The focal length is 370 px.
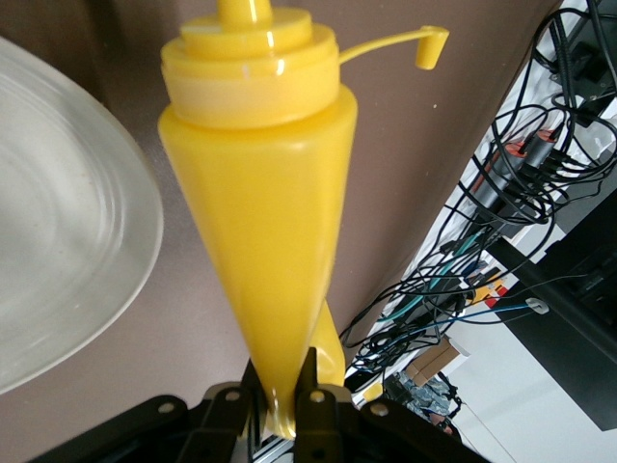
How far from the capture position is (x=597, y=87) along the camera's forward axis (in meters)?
0.362

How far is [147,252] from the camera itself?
195 mm

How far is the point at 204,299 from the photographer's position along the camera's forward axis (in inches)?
12.00

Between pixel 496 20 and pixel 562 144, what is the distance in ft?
1.099

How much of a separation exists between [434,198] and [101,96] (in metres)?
0.385

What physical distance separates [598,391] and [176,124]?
88.7 centimetres

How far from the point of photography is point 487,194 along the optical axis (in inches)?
20.17

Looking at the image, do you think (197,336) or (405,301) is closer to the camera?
(197,336)

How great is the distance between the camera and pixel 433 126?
0.330 metres

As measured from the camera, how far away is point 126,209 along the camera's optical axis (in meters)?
0.177

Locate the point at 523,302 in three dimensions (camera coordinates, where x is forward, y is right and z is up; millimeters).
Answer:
(699, 401, -131)

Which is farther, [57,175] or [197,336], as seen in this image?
[197,336]

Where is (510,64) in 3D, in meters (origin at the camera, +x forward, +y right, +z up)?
(0.334, 0.180, 0.153)

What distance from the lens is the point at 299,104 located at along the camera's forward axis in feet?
0.221

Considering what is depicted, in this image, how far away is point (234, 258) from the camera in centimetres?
8.3

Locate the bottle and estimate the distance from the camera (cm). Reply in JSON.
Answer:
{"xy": [260, 193], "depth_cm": 7.1}

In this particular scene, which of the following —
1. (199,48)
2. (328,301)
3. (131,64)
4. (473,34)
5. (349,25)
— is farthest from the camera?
(328,301)

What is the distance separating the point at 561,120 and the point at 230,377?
0.549 m
